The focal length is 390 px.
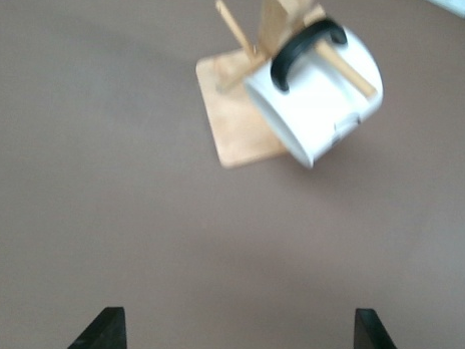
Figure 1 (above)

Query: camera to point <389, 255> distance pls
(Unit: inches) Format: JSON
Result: {"estimate_in": 22.7}
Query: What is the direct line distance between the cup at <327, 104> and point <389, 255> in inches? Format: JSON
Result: {"estimate_in": 14.6}
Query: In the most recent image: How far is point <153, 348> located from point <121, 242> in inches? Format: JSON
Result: {"estimate_in": 6.4}
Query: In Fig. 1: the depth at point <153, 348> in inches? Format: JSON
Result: {"estimate_in": 22.6}
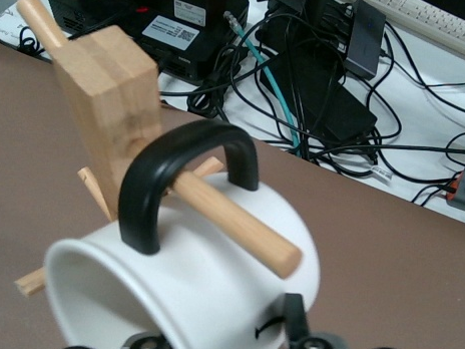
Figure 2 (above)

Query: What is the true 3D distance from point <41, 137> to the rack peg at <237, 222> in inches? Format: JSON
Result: {"estimate_in": 19.0}
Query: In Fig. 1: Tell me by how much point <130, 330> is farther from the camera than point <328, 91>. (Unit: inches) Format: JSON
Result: {"estimate_in": 11.1}
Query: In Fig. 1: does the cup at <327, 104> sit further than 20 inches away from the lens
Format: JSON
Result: {"estimate": false}
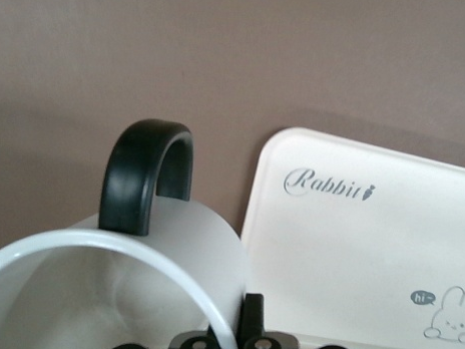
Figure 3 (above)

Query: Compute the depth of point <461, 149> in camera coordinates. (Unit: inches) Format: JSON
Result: {"estimate_in": 14.0}
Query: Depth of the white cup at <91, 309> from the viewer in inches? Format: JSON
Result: {"estimate_in": 7.5}
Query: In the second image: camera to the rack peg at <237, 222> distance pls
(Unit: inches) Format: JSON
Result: {"estimate_in": 4.3}
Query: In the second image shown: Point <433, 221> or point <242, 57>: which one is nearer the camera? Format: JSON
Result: {"estimate": "point <433, 221>"}
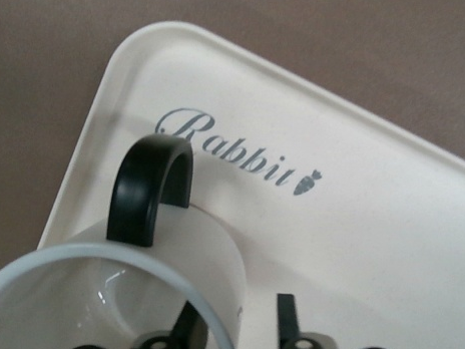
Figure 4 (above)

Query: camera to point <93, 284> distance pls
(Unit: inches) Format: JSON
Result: {"estimate_in": 7.7}
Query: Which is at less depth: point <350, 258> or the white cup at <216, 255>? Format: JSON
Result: {"estimate": "white cup at <216, 255>"}
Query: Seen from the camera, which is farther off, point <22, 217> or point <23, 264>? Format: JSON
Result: {"estimate": "point <22, 217>"}
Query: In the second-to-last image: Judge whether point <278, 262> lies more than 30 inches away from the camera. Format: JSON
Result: {"estimate": false}
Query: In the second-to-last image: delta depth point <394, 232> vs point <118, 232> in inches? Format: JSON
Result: {"estimate_in": 9.7}
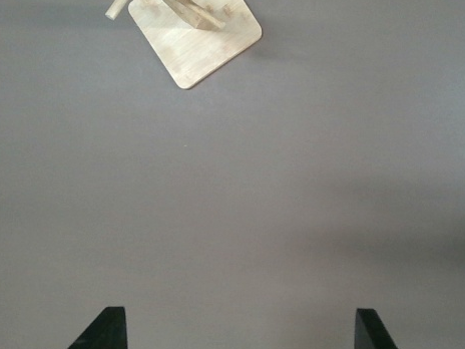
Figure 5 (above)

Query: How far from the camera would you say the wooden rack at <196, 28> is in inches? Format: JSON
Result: {"estimate_in": 24.5}
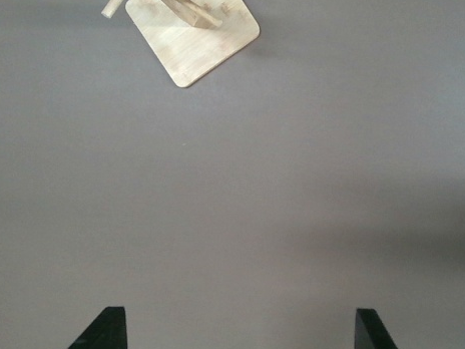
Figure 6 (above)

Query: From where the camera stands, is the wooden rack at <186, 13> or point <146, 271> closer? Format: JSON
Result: {"estimate": "wooden rack at <186, 13>"}
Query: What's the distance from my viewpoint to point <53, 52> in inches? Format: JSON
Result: {"estimate_in": 26.4}
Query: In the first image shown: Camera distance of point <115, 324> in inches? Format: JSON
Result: {"estimate_in": 5.7}
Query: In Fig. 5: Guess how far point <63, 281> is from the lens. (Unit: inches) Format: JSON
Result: {"estimate_in": 28.4}
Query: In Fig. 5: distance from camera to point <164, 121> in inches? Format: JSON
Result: {"estimate_in": 25.9}
